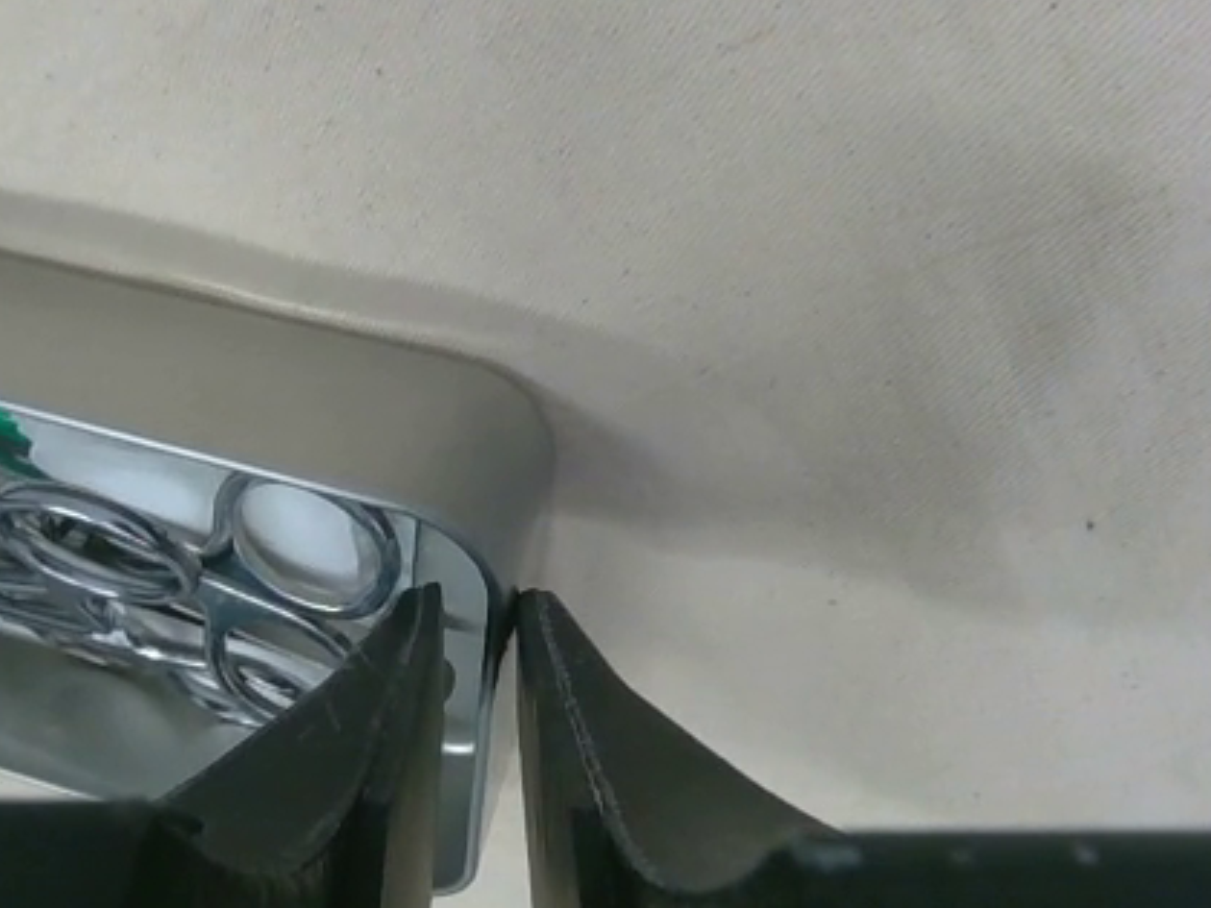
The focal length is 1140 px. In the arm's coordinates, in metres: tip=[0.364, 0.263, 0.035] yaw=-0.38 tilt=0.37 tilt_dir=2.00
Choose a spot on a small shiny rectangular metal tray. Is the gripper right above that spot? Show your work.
Small shiny rectangular metal tray: at (211, 393)
Going straight down, the gripper lands at: (476, 612)
Offset right in the picture: about -0.035 m
Offset up in the picture: about 0.027 m
Picture right, in the arm's axes = (cos(yaw), sin(yaw)) = (cos(-0.38), sin(-0.38)) = (0.929, -0.371)
Picture up, in the arm's axes = (-sin(yaw), cos(yaw)) = (0.371, 0.929)
Move = offset right * picture right + offset up * picture up = -0.035 * (0.929, -0.371) + 0.027 * (0.371, 0.929) = (-0.022, 0.038) m
New position = tip + move = (0.364, 0.263) + (-0.022, 0.038) = (0.342, 0.301) m
Distance to move = sqrt((-0.022)^2 + 0.038^2) = 0.044 m
Lined up (within 0.02 m)? 0.044 >= 0.02, so no
